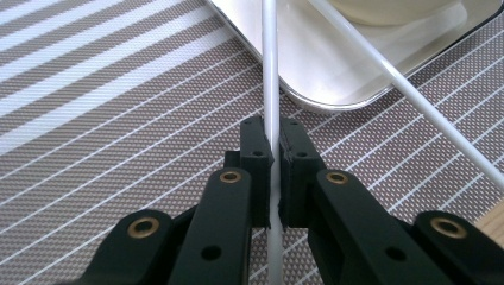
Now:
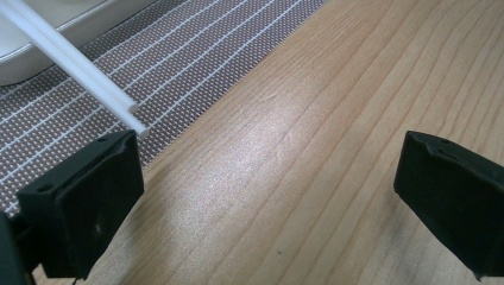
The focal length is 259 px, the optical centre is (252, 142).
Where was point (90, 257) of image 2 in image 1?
on the gripper
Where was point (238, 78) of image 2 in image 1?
out of view
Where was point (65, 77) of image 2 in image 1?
[373, 115]
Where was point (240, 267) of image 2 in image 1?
out of view
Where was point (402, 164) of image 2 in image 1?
on the gripper
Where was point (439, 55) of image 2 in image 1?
out of view
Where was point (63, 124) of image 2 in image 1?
[381, 164]
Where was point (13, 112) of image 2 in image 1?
[335, 141]
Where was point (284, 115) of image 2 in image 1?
out of view
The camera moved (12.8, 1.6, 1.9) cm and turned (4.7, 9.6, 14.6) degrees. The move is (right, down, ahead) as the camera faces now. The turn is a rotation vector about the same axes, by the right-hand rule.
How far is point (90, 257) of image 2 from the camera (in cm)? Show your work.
Match in image 1: it moves with the camera, so can't triangulate
Depth by eye: about 6.2 cm
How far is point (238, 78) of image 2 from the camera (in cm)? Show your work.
Match in image 1: out of view, so can't triangulate
Depth by eye: about 13.1 cm
